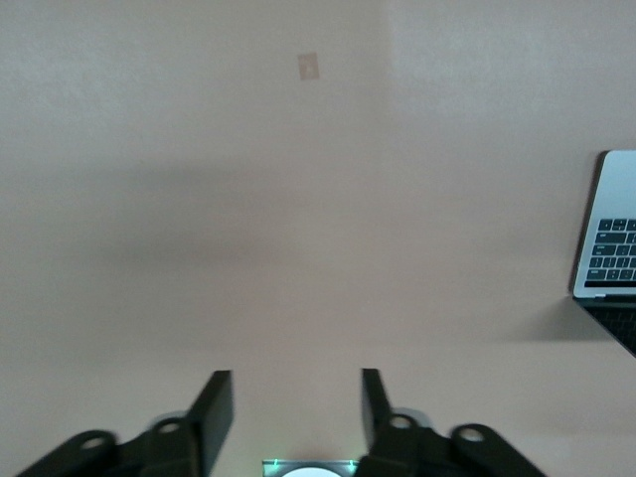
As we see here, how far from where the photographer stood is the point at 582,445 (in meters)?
0.66

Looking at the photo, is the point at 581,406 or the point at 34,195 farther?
the point at 581,406

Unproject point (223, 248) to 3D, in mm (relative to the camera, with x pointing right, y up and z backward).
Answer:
(-139, -9, -548)

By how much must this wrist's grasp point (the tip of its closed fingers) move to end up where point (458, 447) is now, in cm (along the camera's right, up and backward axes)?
(4.7, 0.8, 6.2)

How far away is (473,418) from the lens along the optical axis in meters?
0.64

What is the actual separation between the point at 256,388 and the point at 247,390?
1.5cm

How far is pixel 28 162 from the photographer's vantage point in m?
0.51

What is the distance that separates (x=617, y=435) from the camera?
2.120 ft

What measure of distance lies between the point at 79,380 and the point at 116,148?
392 mm

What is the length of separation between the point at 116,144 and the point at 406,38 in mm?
392

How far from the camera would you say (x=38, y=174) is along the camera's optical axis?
51.8 centimetres

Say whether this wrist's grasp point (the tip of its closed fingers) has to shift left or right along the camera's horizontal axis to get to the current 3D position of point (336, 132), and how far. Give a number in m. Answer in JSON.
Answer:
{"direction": "right", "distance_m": 0.030}

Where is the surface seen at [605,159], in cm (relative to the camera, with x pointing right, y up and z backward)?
(36.8, 10.8, -49.4)

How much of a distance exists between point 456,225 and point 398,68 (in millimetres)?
219

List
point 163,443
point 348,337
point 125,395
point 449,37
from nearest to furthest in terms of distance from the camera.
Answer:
point 163,443, point 449,37, point 348,337, point 125,395

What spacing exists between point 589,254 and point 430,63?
346mm

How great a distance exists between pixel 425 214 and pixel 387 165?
8.7 cm

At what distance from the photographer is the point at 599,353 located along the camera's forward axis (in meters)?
0.59

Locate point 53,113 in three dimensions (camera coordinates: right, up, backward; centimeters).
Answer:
(-34.6, 16.6, -49.2)

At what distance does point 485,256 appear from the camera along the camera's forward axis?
1.790ft

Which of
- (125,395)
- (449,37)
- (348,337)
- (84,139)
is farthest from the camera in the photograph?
(125,395)

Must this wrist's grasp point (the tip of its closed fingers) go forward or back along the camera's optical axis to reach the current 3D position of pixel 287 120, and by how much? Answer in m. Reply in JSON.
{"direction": "forward", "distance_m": 0.326}

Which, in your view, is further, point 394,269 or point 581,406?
point 581,406

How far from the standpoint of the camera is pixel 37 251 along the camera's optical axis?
55.5 cm

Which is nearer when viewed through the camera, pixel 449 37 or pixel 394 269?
pixel 449 37

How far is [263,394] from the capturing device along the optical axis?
62.9cm

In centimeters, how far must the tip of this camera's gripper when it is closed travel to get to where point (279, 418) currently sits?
53.9
